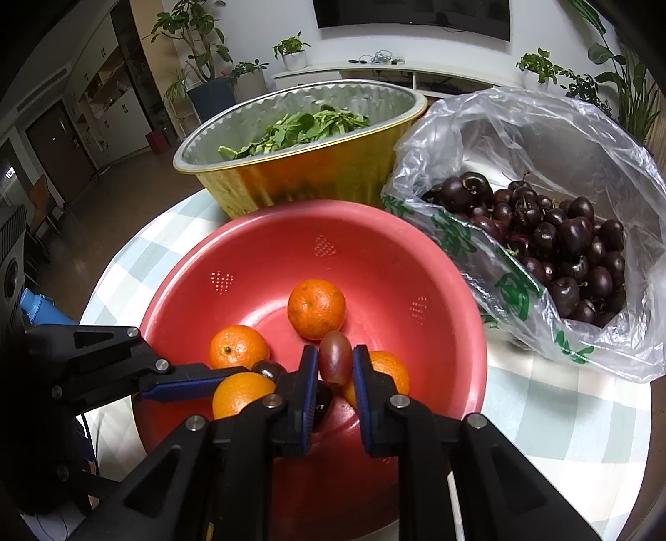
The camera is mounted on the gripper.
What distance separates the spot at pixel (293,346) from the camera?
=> 172mm or so.
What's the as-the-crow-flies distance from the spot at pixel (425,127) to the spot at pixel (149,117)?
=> roughly 3464mm
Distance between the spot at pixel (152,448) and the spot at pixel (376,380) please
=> Just about 121mm.
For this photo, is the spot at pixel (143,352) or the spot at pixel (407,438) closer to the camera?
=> It looks like the spot at pixel (407,438) is nearer.
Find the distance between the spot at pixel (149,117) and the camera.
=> Depth: 1917mm.
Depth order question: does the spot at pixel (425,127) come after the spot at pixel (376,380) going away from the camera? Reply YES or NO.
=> YES.
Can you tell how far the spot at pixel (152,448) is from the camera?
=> 87mm or so.
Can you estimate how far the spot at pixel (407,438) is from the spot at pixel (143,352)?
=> About 129mm apart.
